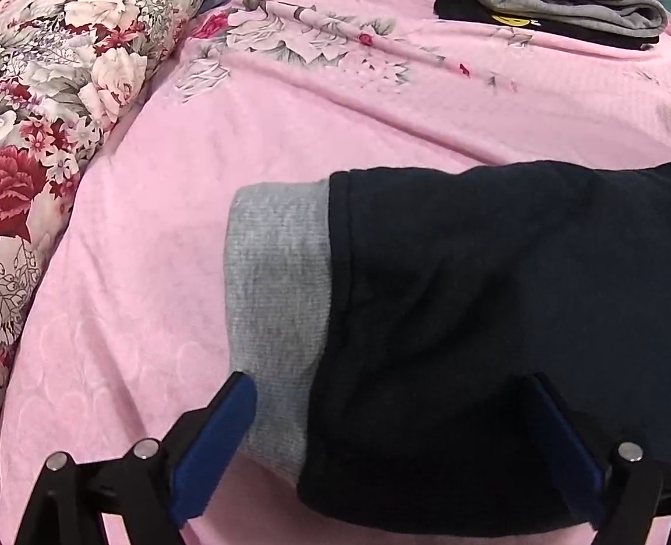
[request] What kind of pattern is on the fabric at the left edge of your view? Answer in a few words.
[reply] A floral print
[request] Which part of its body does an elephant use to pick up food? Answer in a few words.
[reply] Its trunk
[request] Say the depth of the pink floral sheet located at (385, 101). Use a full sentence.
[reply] Relative to the camera, the pink floral sheet located at (385, 101) sits at a depth of 0.223 meters.
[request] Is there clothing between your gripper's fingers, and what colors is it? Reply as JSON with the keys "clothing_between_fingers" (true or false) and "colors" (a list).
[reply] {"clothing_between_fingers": true, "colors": ["black", "gray"]}
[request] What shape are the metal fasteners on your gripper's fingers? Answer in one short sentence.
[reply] The metal fasteners are round.
